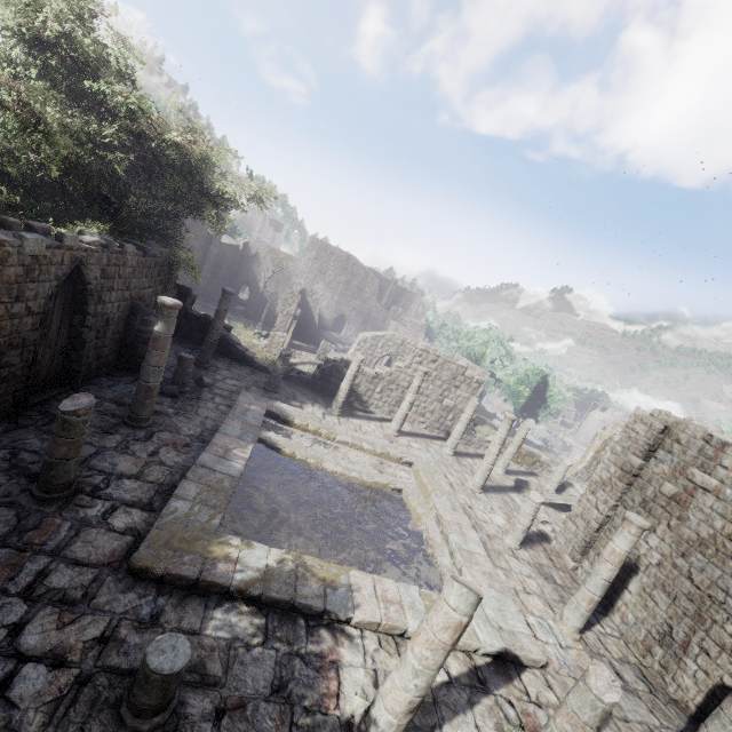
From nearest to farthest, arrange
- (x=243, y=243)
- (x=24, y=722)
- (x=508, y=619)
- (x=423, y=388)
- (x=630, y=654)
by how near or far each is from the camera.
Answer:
(x=24, y=722), (x=508, y=619), (x=630, y=654), (x=423, y=388), (x=243, y=243)

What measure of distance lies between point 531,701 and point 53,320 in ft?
49.0

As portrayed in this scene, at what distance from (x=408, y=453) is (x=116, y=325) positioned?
12.9m

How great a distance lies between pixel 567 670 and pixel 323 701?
22.6 ft

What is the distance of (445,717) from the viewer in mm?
6781

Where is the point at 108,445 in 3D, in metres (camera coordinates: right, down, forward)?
(-6.86, 2.11, 9.73)

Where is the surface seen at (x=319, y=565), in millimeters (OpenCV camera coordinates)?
(-1077, 4639, 8508)

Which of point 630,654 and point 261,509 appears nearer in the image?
point 261,509

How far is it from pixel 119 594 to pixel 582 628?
41.2 feet

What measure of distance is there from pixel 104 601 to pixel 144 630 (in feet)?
2.94

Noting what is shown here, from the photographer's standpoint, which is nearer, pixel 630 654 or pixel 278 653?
pixel 278 653

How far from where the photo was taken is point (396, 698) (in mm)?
5379

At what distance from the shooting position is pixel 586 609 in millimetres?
10281

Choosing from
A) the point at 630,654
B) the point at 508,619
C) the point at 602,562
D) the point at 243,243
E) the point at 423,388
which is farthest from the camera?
the point at 243,243

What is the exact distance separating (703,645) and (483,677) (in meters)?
7.00

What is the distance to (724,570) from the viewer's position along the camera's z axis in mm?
10148

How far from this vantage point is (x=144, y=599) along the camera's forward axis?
6.55 meters

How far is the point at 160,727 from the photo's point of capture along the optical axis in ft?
16.5

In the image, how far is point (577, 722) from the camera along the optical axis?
6.22 metres

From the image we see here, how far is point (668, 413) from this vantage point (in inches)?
527

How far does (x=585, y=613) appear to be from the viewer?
10297mm

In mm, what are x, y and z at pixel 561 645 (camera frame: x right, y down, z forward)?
(5316, 7623, 9977)

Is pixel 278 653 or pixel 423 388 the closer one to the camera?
pixel 278 653
